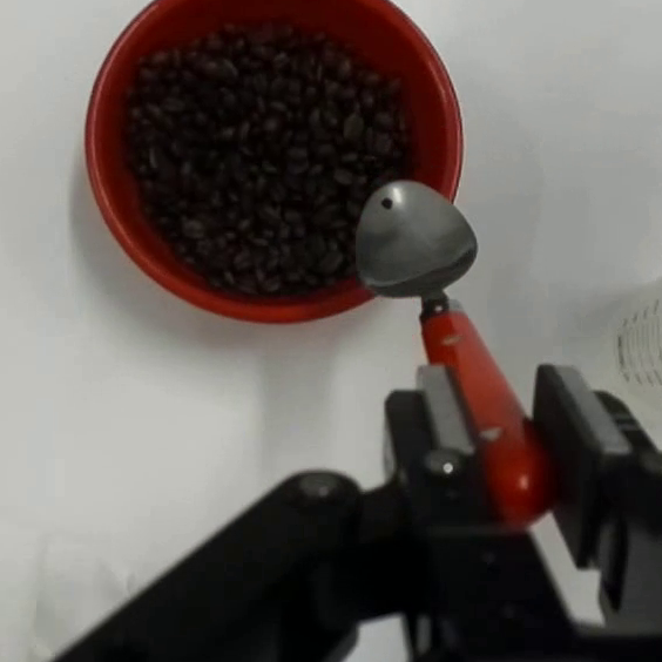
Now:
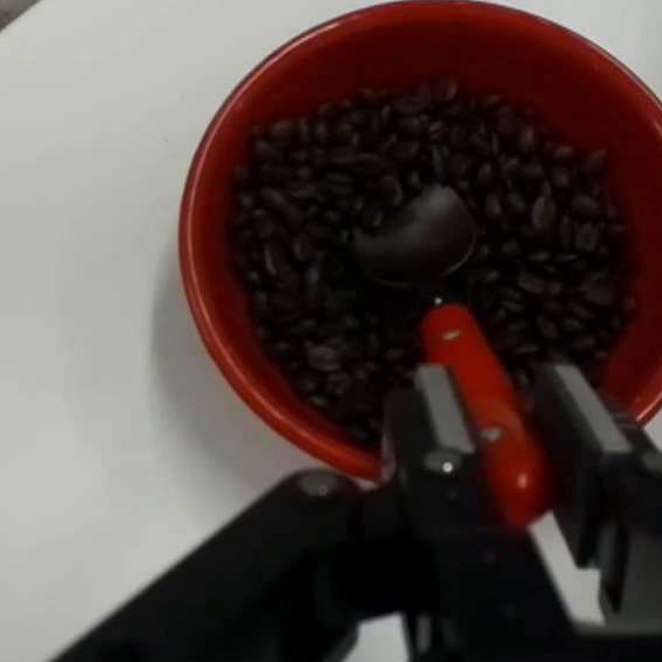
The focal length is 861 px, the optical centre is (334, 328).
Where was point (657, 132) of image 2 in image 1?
[427, 72]
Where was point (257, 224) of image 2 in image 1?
[144, 131]
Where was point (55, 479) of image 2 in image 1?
[2, 314]
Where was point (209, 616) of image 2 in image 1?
on the gripper
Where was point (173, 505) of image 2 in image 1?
[89, 332]
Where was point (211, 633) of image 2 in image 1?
on the gripper
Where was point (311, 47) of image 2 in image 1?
out of view
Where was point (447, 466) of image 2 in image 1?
on the gripper
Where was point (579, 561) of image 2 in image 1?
on the gripper
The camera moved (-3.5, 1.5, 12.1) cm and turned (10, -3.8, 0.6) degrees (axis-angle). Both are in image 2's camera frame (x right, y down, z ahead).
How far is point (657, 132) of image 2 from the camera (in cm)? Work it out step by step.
Same point in image 1: (427, 72)
Lens distortion: small
Without the rotation = (427, 72) rotated by (-10, 3.8, -0.6) degrees = (479, 226)
Parallax in x = 479 − 657 = -178 px
Pixels from centre = 479 − 334 = 145 px
Depth = (focal length × move right − pixels from centre × move ahead) ÷ parallax = (861 × (-3.5) − 145 × 12.1) ÷ (-178) = (-3013.5 − 1754.5) ÷ (-178) = -4768 ÷ (-178) = 26.8 cm
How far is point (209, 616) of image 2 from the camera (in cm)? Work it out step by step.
Same point in image 1: it moves with the camera, so can't triangulate
Estimated depth ≈ 9.4 cm
